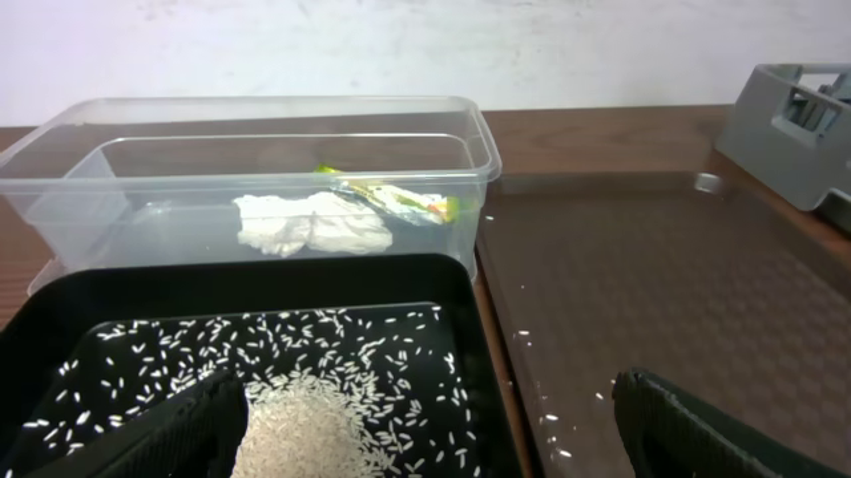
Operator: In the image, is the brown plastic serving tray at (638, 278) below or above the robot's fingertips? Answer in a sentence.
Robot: In the image, the brown plastic serving tray at (638, 278) is above the robot's fingertips.
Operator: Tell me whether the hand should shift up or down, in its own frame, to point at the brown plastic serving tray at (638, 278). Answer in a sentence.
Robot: The gripper should go down.
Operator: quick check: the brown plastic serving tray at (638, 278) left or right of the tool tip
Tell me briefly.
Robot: Easy: right.
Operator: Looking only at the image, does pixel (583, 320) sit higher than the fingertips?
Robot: Yes.
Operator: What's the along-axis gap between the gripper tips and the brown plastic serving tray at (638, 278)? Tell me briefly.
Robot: 23.0 cm from the fingertips.
